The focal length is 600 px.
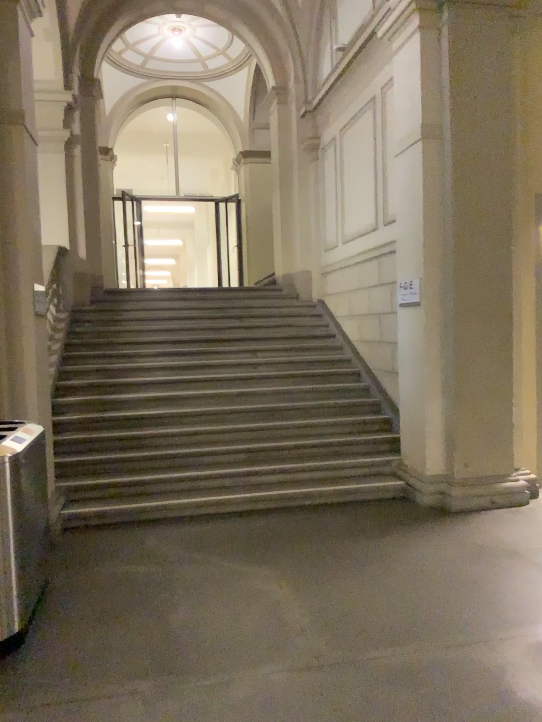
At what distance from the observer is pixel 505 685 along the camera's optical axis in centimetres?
258

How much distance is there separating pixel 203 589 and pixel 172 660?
0.73 meters

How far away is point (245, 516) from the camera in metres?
4.86

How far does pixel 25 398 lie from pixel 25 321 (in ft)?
1.88

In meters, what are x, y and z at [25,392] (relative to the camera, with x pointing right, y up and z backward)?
(-1.85, -0.25, -4.52)

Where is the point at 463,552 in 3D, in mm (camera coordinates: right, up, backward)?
(1270, -1291, -4000)

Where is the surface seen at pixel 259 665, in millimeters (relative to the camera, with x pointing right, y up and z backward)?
(-58, -1424, -2789)

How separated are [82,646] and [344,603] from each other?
1399mm

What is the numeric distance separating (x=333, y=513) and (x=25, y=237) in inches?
127

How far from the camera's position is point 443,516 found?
4.75 metres

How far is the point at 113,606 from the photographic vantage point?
3.40 m

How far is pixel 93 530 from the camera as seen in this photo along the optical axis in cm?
464

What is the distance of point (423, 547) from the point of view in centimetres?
412

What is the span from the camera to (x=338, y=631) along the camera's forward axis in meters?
3.06

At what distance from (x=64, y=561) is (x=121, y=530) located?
62cm

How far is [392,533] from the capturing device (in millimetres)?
4422

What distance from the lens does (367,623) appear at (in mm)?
3133
